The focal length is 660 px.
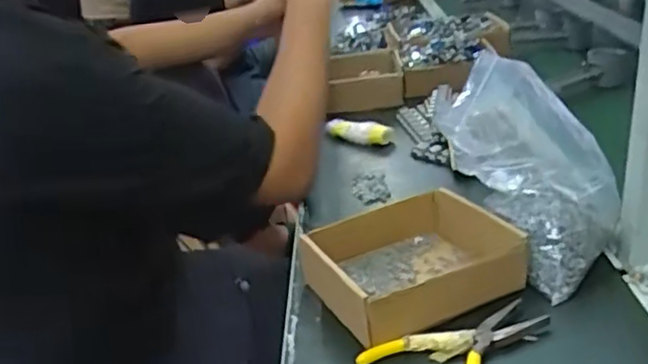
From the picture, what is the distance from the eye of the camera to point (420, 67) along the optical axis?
3.813 ft

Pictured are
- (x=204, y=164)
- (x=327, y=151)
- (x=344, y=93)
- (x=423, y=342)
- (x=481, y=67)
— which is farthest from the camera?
(x=344, y=93)

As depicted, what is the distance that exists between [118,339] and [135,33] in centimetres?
53.8

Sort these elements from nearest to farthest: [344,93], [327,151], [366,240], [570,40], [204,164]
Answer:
[366,240], [204,164], [327,151], [344,93], [570,40]

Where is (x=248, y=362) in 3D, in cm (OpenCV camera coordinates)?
(-10.9, 26.2, 96.3)

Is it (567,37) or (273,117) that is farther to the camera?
(567,37)

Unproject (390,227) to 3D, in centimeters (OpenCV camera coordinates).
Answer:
(6.8, 4.7, 68.7)

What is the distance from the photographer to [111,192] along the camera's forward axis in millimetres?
763

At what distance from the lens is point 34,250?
0.80m

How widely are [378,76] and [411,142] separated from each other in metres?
0.22

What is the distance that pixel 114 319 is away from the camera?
2.902ft

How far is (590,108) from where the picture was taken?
1.09 m

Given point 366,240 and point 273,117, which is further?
point 273,117

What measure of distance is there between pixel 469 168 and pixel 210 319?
45.1 cm

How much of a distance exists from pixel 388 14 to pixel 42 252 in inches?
49.65

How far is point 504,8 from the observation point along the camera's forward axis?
180.3 centimetres

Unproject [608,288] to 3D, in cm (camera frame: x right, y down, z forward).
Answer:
(24.7, 9.3, 57.7)

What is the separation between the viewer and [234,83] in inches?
79.18

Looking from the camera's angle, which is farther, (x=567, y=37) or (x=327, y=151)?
(x=567, y=37)

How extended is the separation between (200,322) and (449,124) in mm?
484

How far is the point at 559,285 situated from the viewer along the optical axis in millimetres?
584

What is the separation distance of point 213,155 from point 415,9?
1.19m

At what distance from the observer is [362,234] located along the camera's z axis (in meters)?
0.68
